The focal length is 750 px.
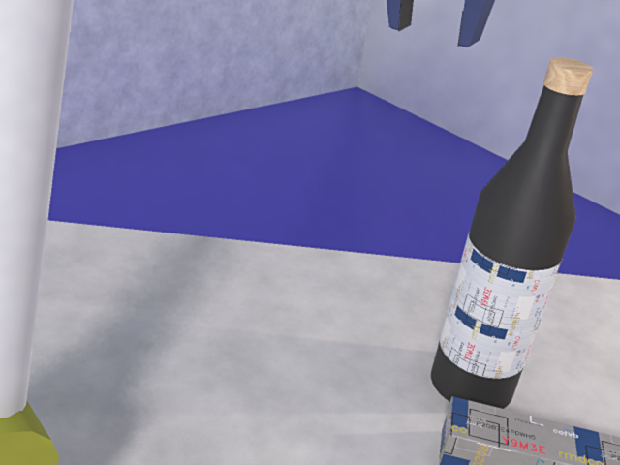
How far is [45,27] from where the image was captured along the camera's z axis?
318 millimetres

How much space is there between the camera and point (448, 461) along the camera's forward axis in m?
0.59

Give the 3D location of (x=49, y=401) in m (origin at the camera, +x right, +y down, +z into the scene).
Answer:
(-0.208, 0.135, 0.604)

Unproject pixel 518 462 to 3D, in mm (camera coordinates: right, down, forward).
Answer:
(158, 174, 571)

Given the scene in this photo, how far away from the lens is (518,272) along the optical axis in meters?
0.58

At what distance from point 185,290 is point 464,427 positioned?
313mm

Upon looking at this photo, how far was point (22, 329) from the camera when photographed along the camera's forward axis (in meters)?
0.39

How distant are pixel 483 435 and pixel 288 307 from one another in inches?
9.69

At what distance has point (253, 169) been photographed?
2.93m

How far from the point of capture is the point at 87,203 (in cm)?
255.2

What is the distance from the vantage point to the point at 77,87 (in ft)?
9.23

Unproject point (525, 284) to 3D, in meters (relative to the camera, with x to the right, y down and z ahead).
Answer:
(0.167, 0.040, 0.586)

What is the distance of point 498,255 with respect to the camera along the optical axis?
22.87 inches

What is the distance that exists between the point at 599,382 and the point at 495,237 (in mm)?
232

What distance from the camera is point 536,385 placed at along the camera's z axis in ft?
2.29
